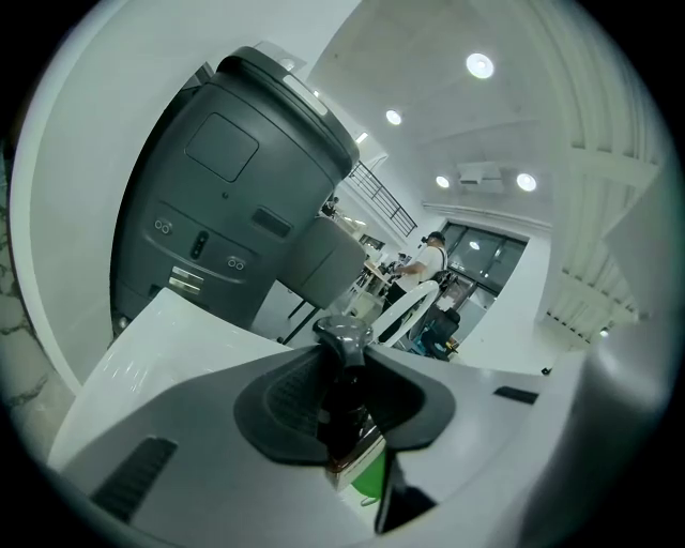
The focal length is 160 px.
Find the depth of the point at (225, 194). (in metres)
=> 0.33 m from the camera.
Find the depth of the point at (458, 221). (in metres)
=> 4.93 m from the camera.
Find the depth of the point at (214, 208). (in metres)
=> 0.33 m from the camera.
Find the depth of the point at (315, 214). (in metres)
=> 0.53 m from the camera.
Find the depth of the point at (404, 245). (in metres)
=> 6.52 m from the camera.
